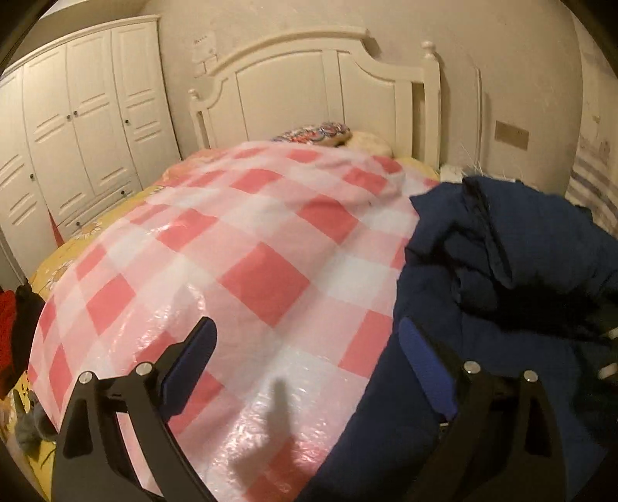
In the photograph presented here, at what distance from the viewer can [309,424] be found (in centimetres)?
10.8

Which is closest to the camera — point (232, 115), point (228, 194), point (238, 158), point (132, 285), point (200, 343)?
point (200, 343)

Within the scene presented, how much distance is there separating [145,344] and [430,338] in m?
0.170

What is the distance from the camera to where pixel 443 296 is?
0.151 metres

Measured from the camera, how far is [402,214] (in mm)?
282

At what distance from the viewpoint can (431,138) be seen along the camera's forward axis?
791 mm

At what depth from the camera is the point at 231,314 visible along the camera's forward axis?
6.34 inches

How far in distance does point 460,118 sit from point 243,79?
1.084 m

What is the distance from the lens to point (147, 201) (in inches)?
12.31

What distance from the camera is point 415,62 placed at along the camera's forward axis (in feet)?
2.128

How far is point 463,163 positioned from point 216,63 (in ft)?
4.613

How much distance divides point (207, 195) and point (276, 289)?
16.4 cm

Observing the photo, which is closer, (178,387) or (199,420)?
(178,387)

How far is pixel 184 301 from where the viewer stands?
0.527 feet

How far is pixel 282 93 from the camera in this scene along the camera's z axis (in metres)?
0.970

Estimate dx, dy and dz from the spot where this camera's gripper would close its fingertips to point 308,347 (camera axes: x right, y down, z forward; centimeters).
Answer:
(0.0, 3.0, 2.4)

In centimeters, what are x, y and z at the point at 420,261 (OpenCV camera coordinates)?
(8.8, 0.6, 17.4)

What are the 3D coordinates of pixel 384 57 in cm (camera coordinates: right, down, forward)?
(31.4, -81.3, 69.7)

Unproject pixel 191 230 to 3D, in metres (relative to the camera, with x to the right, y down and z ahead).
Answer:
(-0.117, -0.023, 0.216)

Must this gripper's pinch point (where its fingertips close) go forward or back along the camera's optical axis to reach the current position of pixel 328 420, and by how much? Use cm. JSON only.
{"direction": "back", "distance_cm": 2.1}

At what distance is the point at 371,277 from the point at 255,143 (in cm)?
38.9

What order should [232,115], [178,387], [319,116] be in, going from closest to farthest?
[178,387] → [319,116] → [232,115]

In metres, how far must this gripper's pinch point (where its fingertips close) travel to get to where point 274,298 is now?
0.055

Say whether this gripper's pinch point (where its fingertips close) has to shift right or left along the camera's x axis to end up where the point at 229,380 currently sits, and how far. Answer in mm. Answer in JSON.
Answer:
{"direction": "left", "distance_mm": 50}

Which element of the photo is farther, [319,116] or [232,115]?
[232,115]

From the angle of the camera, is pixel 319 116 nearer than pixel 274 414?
No

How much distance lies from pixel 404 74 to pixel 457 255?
91.9 centimetres
